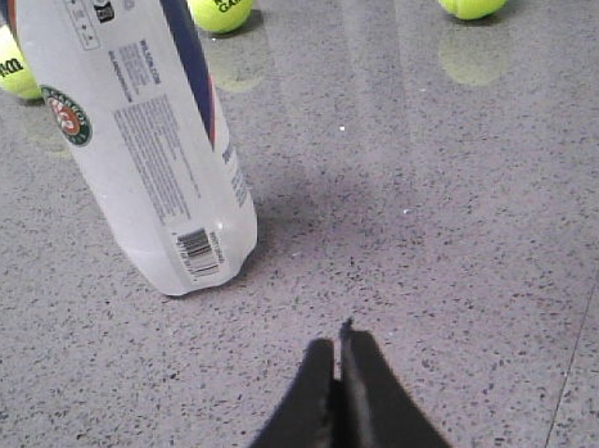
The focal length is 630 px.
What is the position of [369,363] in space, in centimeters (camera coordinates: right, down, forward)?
(1.1, 2.2, 10.0)

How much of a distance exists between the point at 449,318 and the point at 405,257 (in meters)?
0.049

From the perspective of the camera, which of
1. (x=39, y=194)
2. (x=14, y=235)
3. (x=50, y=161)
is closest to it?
(x=14, y=235)

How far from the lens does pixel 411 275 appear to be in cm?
32.6

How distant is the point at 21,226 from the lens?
429 mm

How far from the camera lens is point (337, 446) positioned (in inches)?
3.33

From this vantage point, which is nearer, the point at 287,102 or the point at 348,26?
the point at 287,102

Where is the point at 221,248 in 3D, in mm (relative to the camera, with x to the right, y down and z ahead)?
(-40, 13, 329)

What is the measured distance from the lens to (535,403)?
0.258m

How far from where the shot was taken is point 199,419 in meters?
0.285

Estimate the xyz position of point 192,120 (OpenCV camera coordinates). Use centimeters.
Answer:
(-4.8, -4.6, 28.4)

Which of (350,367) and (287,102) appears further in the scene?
(287,102)

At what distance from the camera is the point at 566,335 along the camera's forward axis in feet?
0.916

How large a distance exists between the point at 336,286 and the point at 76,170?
243mm

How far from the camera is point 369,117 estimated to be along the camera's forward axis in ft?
1.491

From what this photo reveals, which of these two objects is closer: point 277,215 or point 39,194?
point 277,215

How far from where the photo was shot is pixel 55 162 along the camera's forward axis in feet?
1.599

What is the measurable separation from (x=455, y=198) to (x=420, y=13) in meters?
0.275

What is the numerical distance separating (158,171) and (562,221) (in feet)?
0.691

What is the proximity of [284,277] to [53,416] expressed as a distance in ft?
0.419

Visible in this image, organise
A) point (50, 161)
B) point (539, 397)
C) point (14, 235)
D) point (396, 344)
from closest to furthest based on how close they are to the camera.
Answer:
1. point (539, 397)
2. point (396, 344)
3. point (14, 235)
4. point (50, 161)

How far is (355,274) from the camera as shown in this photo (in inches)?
13.19

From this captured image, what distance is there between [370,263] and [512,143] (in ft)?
0.441
